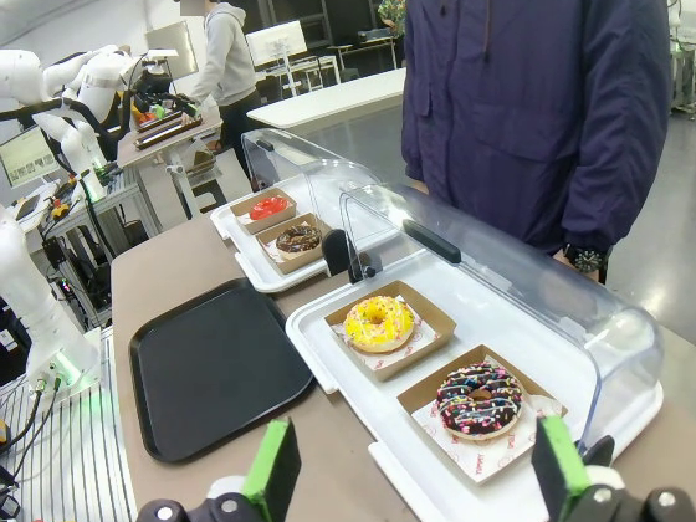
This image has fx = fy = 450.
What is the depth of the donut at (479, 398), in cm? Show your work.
Real size ≈ 8.9 cm
Opposite edges: (440, 413), (520, 390)
Size in the image = √((520 − 440)² + (413 − 390)²) = 83 px
Distance from the camera = focal length × real size / size in the image = 450 × 8.9 / 83 = 48.3 cm
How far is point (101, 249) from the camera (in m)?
2.389
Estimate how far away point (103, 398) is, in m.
0.788
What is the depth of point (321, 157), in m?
0.749
